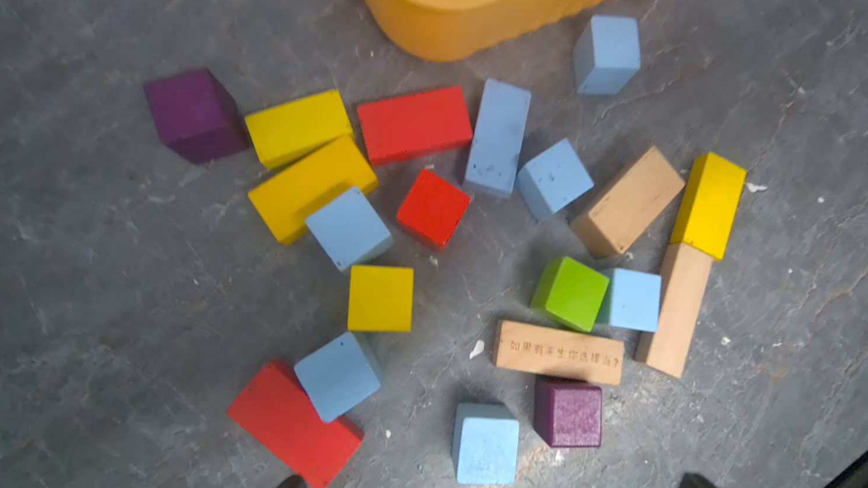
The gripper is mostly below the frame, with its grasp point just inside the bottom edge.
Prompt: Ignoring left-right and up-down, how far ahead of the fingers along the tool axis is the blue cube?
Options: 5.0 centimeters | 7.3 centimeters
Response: 7.3 centimeters

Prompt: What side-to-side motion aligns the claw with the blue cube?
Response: left 0.3 centimeters

